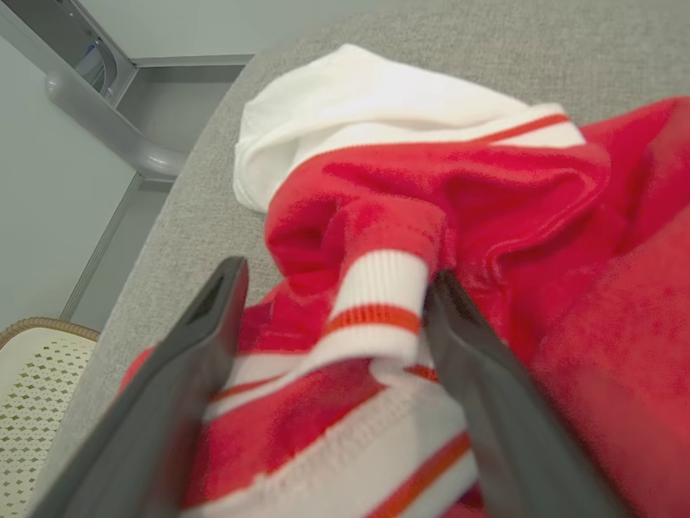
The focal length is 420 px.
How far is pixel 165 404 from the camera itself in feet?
0.215

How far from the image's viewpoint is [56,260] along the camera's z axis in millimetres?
523

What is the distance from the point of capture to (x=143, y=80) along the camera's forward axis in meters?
0.773

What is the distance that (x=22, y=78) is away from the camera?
0.425 meters

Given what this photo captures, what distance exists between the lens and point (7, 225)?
0.452 m

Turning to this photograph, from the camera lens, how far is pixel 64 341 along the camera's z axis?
1.698 ft

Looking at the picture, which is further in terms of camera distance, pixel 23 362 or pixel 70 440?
pixel 23 362

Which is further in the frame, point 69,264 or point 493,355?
point 69,264

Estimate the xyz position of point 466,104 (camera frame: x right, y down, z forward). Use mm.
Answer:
(36, -46, 124)

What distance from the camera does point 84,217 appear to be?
1.794 feet

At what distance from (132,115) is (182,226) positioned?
69.4 centimetres

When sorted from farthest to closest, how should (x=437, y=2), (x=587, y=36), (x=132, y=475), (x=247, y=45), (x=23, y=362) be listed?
1. (x=247, y=45)
2. (x=23, y=362)
3. (x=437, y=2)
4. (x=587, y=36)
5. (x=132, y=475)

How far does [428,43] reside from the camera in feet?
0.598

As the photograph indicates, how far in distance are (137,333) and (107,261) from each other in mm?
510

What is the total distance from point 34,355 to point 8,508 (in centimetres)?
18.3

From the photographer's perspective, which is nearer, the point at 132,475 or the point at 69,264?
the point at 132,475

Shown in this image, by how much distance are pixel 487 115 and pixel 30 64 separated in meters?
0.530

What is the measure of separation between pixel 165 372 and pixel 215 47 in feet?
2.318

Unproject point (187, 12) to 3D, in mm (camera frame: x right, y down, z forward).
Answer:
(-235, -369, 591)

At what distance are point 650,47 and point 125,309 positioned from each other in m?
0.232

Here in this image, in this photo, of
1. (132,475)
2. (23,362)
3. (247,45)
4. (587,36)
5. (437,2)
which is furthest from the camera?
(247,45)

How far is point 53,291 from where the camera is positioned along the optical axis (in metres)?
0.531

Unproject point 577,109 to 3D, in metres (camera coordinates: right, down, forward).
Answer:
(0.082, -0.053, 0.147)
